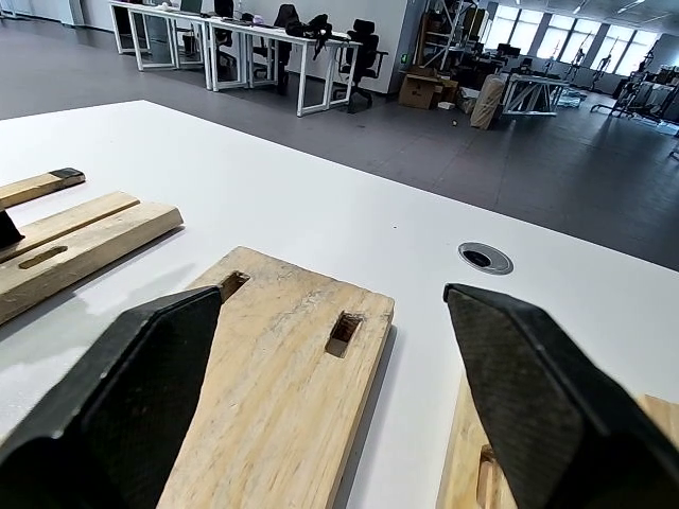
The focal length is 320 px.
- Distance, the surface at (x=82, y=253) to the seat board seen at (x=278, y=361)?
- 0.186 meters
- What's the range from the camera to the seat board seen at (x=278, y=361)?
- 0.184 meters
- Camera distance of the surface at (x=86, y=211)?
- 0.295 meters
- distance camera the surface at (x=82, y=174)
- 0.362 meters
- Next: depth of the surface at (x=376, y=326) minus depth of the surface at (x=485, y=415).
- 0.138 meters
